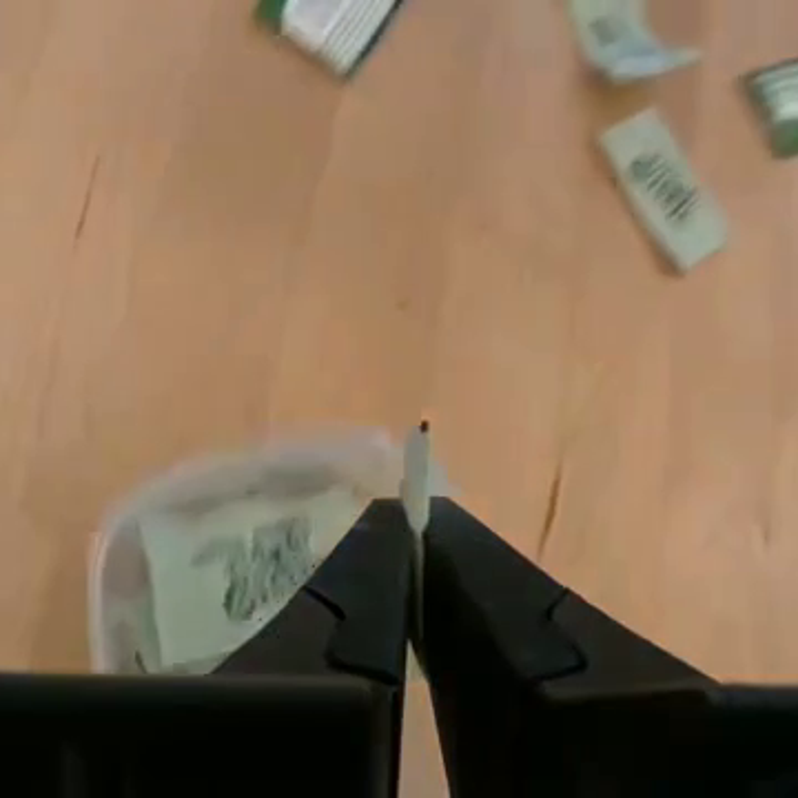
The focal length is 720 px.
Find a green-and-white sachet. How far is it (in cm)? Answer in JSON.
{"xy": [677, 209], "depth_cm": 26.9}
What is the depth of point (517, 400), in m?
0.235
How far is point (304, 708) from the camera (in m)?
0.034
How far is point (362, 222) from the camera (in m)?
0.231
